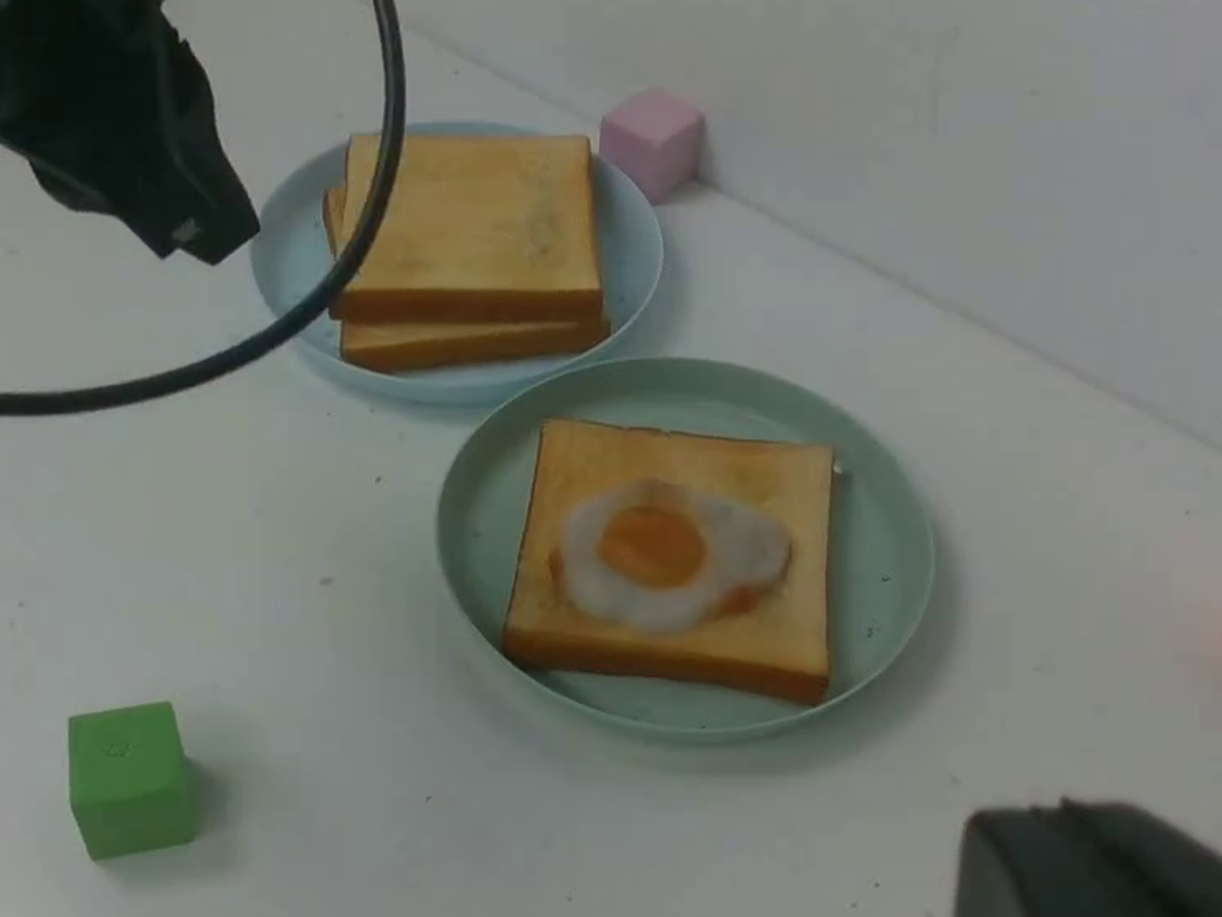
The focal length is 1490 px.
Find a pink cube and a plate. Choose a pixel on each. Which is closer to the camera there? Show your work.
Pink cube: at (656, 124), depth: about 70.6 cm
Plate: at (664, 394), depth: about 63.0 cm
Compare the depths: 63.0 < 70.6
Closer to the camera: plate
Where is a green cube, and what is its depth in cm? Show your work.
Position in the image: (127, 774)
Opposite edges: (114, 710), (141, 850)
Size in the image = sqrt((141 - 114)^2 + (850 - 710)^2) = 143 px
Real size: about 4.7 cm
Distance = focal length * real size / size in the image = 1490 * 4.7 / 143 = 49.0 cm
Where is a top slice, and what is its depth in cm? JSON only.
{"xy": [487, 256], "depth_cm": 64.6}
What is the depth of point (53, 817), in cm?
51.2
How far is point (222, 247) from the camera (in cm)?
47.8
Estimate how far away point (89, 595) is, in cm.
57.4
